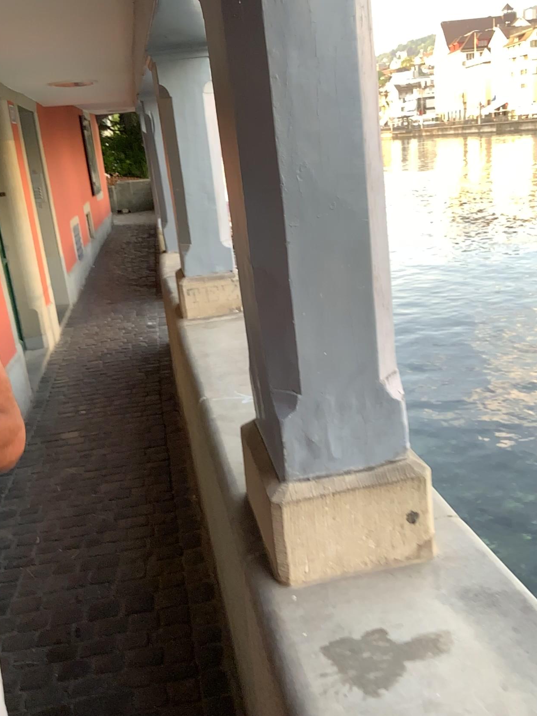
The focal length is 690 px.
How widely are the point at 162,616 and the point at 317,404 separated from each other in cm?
141

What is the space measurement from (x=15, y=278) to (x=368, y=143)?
4.11 meters

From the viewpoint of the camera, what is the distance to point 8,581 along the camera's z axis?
250 cm

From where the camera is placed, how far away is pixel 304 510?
1.16 m

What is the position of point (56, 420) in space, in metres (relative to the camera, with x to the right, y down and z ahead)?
(-1.24, 0.36, 4.04)

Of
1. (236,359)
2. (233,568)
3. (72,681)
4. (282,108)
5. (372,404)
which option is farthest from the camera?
(236,359)

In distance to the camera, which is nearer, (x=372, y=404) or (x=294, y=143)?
(x=294, y=143)

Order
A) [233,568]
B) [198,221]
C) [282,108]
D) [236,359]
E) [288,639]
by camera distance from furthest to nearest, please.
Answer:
[198,221] → [236,359] → [233,568] → [288,639] → [282,108]

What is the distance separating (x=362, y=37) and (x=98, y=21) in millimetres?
2754

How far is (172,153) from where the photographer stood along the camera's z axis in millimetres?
3018

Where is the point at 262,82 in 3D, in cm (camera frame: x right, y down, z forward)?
(-1, -40, 99)

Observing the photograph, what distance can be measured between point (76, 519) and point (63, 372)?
2.21 meters

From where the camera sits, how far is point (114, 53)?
13.7ft

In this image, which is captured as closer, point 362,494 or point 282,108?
point 282,108

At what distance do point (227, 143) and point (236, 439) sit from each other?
830 mm

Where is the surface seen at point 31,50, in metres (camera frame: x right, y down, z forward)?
(-1.32, -1.71, 3.79)

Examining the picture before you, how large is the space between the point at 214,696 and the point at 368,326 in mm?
1298

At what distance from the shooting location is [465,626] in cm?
105

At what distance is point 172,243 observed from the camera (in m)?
3.11

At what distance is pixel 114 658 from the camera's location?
208cm

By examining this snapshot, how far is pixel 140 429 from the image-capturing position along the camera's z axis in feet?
12.4

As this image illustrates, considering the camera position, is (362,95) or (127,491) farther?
(127,491)

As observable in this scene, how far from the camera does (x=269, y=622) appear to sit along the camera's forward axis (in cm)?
112
